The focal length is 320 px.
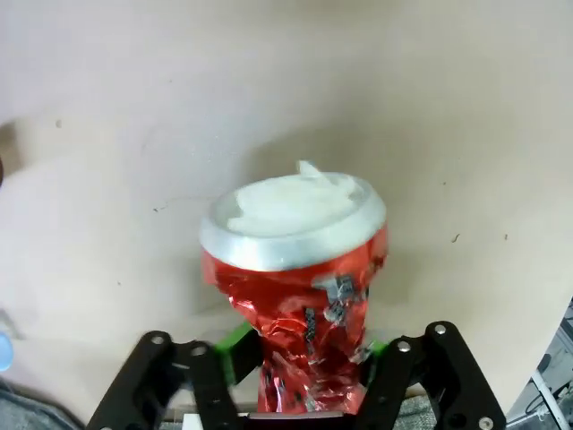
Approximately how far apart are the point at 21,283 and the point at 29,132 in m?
0.10

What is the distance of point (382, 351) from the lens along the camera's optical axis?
102mm

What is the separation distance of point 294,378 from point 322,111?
0.346ft

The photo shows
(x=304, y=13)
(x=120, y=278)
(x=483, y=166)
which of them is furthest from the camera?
(x=120, y=278)

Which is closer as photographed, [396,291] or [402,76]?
[402,76]

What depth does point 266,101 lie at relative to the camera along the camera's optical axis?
120mm

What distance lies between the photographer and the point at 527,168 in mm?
133

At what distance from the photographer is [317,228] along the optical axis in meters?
0.09

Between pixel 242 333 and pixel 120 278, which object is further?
pixel 120 278

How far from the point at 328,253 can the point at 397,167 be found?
0.202 feet

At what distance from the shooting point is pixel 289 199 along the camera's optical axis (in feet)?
0.34

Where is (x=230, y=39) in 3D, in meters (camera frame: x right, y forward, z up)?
(-0.021, 0.109, 0.068)

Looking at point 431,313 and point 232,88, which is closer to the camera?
point 232,88

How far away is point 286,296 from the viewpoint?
0.322ft

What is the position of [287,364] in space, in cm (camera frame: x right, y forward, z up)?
(0.0, 11.6, -5.5)

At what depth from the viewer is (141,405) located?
0.256 feet

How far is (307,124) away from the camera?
0.12 m

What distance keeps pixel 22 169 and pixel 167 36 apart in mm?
103

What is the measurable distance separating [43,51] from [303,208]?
0.14 meters

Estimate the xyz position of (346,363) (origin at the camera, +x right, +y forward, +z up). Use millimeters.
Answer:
(23, 113, -54)

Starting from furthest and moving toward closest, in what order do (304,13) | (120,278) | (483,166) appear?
(120,278), (483,166), (304,13)

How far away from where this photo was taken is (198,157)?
0.13 m

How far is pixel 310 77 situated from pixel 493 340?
21.1cm
